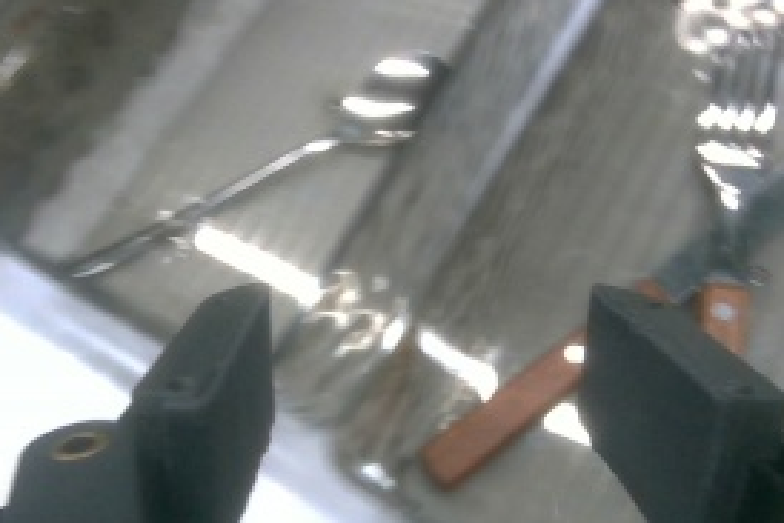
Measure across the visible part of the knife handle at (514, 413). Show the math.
Actual size ~ 1.5 cm
Edge pixels: (497, 392), (525, 428)
Size in pixels = sqrt((525 - 497)**2 + (428 - 392)**2) = 46 px
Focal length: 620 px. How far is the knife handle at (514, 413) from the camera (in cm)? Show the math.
Distance from the camera = focal length * actual size / size in pixels = 620 * 1.5 / 46 = 20.2 cm
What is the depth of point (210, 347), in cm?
8.1
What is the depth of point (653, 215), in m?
0.232
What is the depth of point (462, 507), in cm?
20.3
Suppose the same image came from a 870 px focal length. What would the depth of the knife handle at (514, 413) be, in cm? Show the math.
Distance from the camera = focal length * actual size / size in pixels = 870 * 1.5 / 46 = 28.4 cm
